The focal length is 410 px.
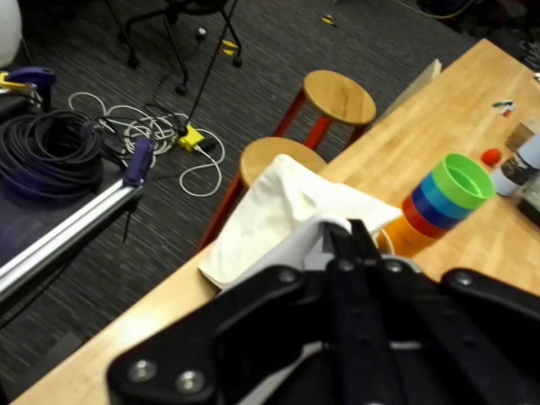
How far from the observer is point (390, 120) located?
1146 mm

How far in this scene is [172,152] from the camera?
214.1 centimetres

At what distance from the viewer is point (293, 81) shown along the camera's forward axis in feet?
9.54

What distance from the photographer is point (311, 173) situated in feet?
1.85

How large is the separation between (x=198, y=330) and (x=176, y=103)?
2.41m

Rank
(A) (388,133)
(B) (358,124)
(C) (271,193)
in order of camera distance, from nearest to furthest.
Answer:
(C) (271,193) → (A) (388,133) → (B) (358,124)

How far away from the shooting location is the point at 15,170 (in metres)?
0.60

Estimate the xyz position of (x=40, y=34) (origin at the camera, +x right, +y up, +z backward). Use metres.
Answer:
(-1.288, 0.945, -2.335)

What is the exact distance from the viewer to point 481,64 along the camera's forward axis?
5.437ft

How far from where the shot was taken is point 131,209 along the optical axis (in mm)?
704

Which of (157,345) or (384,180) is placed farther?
(384,180)

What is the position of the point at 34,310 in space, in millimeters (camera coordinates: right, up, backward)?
(-826, -381, -1457)

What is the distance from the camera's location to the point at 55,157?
0.66m

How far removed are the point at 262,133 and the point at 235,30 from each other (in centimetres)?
107.4

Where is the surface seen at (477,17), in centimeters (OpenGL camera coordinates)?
(232.6, 207.6, -459.8)

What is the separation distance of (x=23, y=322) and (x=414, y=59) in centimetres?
370.9

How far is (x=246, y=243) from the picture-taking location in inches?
22.60

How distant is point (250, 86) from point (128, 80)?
76.0 centimetres

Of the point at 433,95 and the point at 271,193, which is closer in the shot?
the point at 271,193

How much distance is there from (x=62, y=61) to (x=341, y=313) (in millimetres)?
2584

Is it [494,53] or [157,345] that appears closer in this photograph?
[157,345]

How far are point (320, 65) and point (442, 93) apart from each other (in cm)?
194.7

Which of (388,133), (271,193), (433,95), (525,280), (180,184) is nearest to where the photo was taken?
(271,193)
